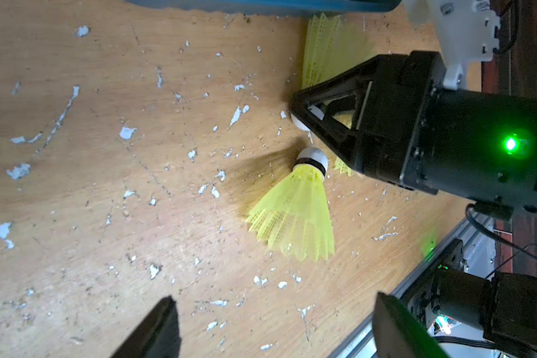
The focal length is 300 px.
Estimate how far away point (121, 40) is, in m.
0.168
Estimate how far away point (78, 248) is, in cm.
15.9
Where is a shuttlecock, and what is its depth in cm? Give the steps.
Pixel: (289, 218)
Edges: (252, 208), (327, 202)
Span in the image = √((327 − 252)² + (208 − 202)²) = 75 px
Physical span ≈ 5.7 cm
Distance = focal length × physical span / span in the image = 300 × 5.7 / 75 = 22.8 cm
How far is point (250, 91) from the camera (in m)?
0.228
